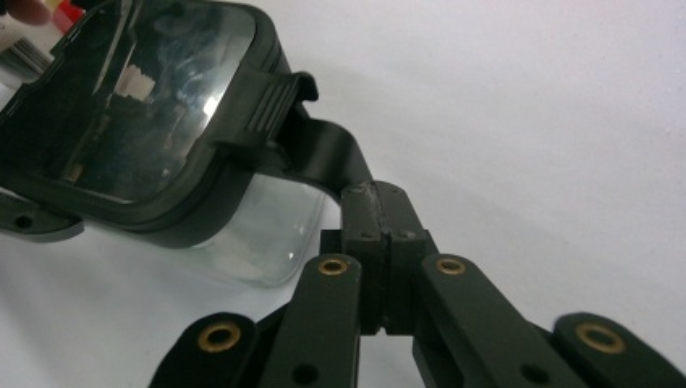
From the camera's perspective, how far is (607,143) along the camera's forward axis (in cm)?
14.7

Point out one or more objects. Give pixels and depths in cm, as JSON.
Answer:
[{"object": "black latch strap", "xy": [332, 157], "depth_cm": 8.9}]

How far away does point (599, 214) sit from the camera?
0.14 metres

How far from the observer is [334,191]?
0.313 feet

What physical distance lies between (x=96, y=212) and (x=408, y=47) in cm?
17.1

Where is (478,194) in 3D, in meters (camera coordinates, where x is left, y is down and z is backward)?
(-0.059, 0.000, -0.151)

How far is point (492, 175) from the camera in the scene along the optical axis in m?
0.15

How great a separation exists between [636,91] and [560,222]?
2.90 inches

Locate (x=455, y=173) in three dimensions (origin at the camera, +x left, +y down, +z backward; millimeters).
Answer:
(-51, -9, -157)

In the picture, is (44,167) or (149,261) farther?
(149,261)

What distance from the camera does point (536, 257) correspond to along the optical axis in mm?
134

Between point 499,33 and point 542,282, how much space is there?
0.13 meters

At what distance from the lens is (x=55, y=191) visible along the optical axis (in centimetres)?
9.7

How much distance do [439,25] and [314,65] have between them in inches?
2.95

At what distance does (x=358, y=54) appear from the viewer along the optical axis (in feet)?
0.67

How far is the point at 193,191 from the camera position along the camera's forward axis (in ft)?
0.30

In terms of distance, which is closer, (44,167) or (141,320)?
(44,167)

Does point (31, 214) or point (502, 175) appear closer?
point (31, 214)
